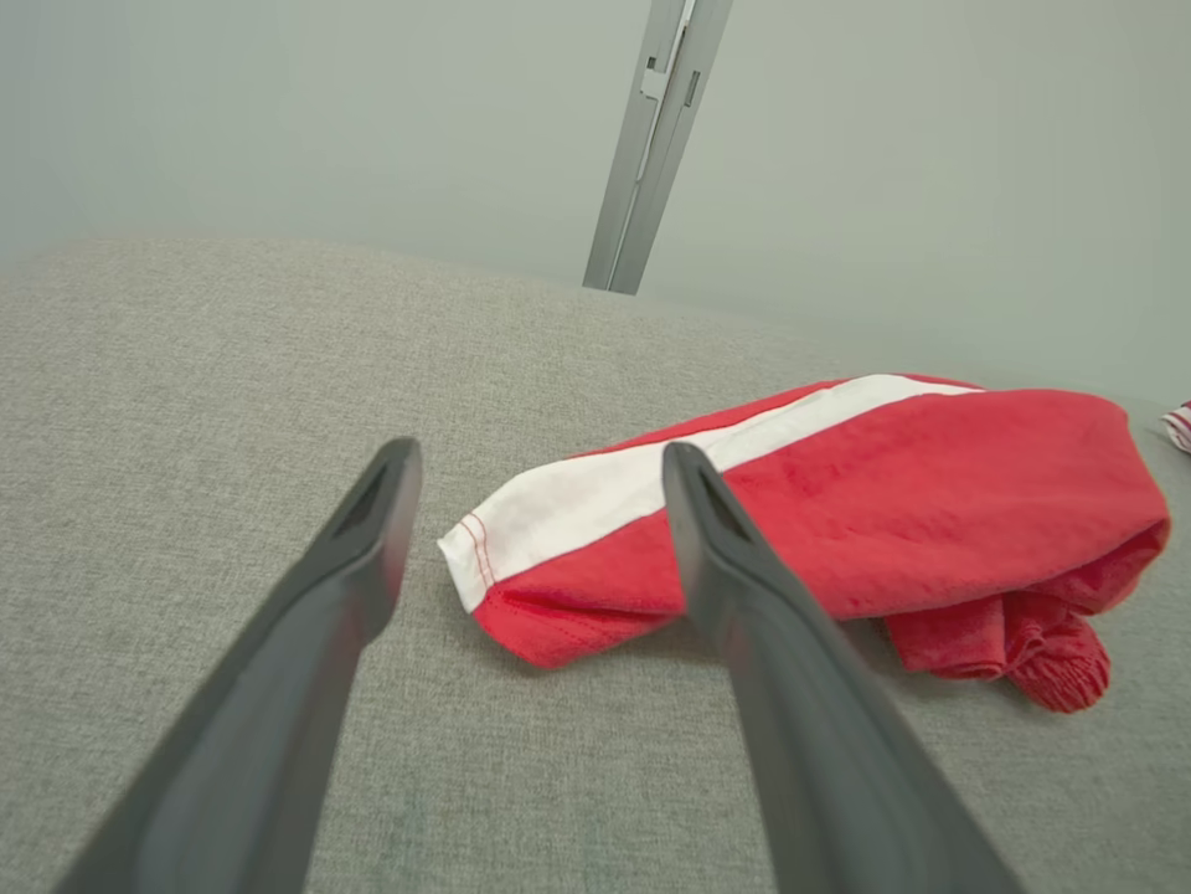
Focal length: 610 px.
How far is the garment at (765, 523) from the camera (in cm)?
18.8
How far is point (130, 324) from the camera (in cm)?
30.1
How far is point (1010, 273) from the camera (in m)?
0.737
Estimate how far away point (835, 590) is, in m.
0.181
